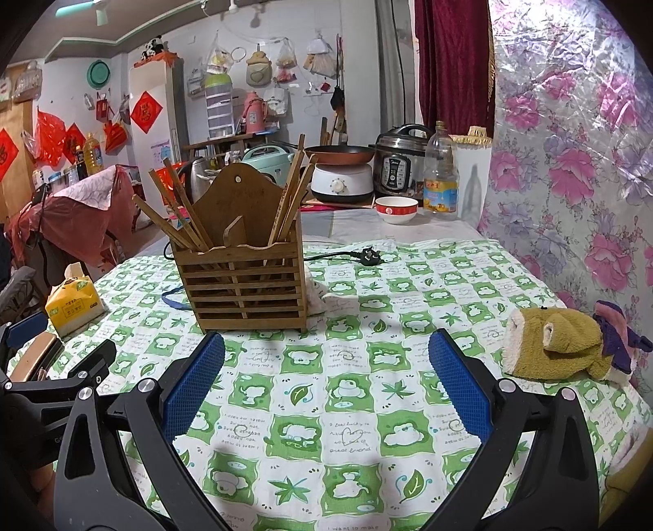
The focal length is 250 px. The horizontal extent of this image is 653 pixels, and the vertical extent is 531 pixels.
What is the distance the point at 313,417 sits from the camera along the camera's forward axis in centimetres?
18.7

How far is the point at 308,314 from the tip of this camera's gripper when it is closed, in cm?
19.7

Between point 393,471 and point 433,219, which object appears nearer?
point 393,471

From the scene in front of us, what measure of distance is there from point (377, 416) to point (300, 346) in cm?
12.0

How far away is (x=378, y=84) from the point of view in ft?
5.721

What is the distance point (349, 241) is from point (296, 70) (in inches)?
83.97

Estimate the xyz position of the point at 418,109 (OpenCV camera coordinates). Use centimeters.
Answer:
(46.1, -76.9, 103.7)

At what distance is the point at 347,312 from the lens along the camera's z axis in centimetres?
31.7

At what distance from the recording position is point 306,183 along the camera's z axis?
20.2 centimetres

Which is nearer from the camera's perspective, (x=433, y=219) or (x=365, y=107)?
(x=433, y=219)

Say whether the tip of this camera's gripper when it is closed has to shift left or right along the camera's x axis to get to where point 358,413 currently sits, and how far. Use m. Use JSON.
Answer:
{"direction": "right", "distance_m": 0.027}

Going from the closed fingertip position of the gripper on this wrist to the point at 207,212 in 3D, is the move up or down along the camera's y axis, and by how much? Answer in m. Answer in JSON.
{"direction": "up", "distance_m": 0.098}

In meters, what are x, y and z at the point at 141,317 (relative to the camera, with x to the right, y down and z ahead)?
(-0.289, 0.087, 0.306)

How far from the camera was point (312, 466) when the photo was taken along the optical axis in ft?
0.471

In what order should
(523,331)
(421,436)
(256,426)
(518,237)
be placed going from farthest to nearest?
(518,237), (523,331), (256,426), (421,436)

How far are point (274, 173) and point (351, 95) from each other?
156.9 cm

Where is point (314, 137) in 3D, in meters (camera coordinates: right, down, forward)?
(-0.117, -1.185, 2.179)

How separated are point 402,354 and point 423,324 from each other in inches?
2.27

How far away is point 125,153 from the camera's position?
6.563 feet

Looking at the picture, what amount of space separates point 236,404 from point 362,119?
2242 millimetres

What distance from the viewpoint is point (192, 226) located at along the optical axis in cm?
27.4

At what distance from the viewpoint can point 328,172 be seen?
798 mm

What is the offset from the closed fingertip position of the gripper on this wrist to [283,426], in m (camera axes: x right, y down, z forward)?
(-0.038, 0.103, 0.050)

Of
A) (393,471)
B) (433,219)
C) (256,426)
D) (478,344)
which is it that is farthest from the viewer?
(433,219)

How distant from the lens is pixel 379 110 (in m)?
1.875

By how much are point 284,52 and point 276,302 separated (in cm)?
245.6

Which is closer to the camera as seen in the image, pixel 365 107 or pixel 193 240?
pixel 193 240
